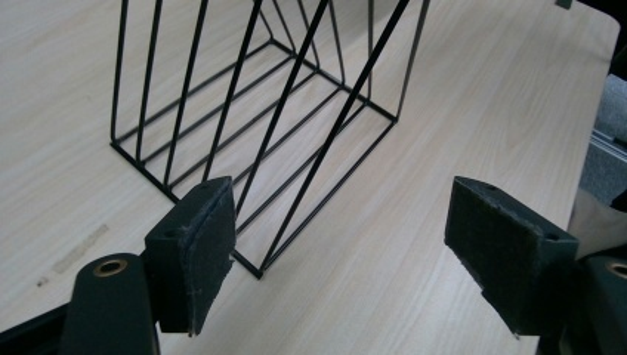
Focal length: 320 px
Operator: Distance to the point at x=462, y=71 exceeds distance to the point at x=500, y=286 by how much, in cm? Number only.
Robot: 28.8
Operator: Where along the depth axis is the point at x=503, y=278, counting from the camera, in cm? Number only.
Robot: 7.3
Operator: Give the range difference of the point at x=142, y=43 relative to the point at x=93, y=247. Report lengths in cm. Number only.
Robot: 10.6
Operator: What distance is the point at x=417, y=255 from the camera at, in cm? Number only.
Robot: 24.5
Operator: Now find how far the point at x=142, y=43 is from the point at x=201, y=167. Report lengths in cm. Number only.
Robot: 16.4
Operator: Depth to the point at x=201, y=167, please. Report lengths in cm. Number only.
Robot: 25.9
